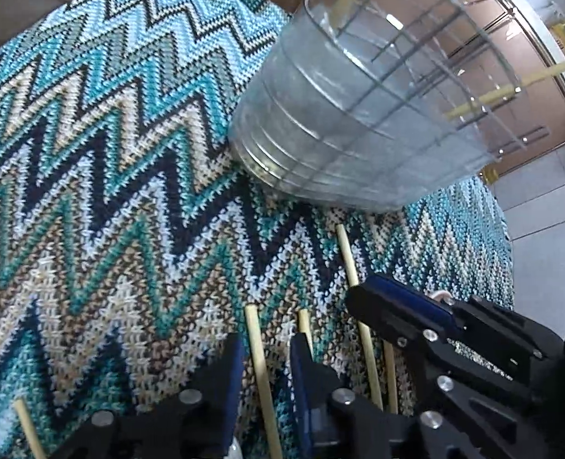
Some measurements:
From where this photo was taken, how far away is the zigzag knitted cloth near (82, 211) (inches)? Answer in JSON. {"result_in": 4}
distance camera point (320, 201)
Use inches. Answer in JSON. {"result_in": 7}
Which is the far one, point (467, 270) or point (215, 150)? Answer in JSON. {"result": "point (467, 270)"}
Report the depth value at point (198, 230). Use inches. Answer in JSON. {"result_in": 5}
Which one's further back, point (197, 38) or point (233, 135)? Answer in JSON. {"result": "point (197, 38)"}
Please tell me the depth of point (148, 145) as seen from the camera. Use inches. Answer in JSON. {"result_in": 5}
